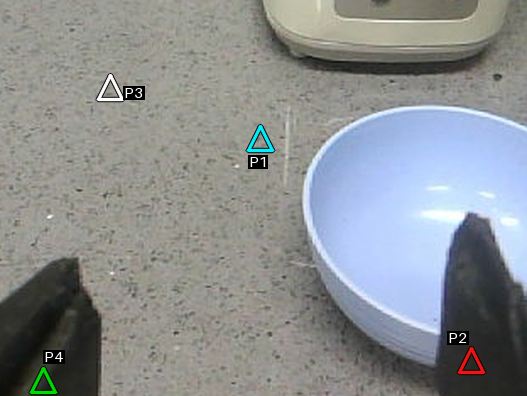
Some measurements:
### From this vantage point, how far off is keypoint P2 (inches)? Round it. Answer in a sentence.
The scene depth at keypoint P2 is 4 inches.

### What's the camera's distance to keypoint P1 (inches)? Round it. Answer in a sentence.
Keypoint P1 appears at a camera distance of 18 inches.

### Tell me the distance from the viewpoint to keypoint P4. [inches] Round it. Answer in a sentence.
The camera's distance to keypoint P4 comes out to 4 inches.

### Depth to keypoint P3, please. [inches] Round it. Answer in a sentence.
The scene depth at keypoint P3 is 19 inches.

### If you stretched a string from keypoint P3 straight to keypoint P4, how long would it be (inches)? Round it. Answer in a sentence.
The estimated distance from keypoint P4 to keypoint P3 is 16 inches.

